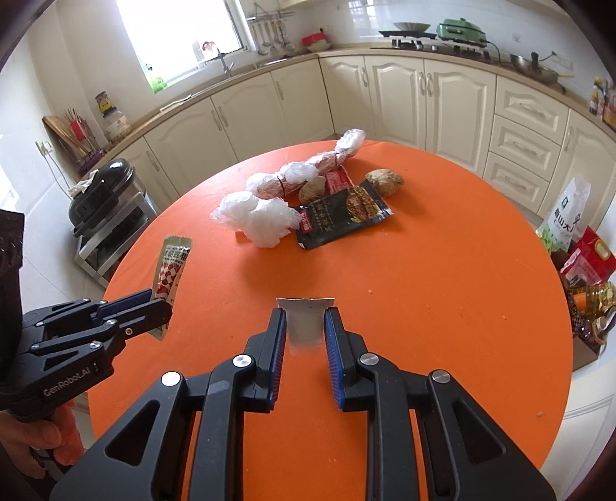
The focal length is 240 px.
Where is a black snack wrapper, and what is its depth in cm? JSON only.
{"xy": [351, 209], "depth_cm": 22.6}
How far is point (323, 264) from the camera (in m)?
0.204
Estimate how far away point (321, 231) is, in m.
0.224
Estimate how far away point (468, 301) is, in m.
0.146
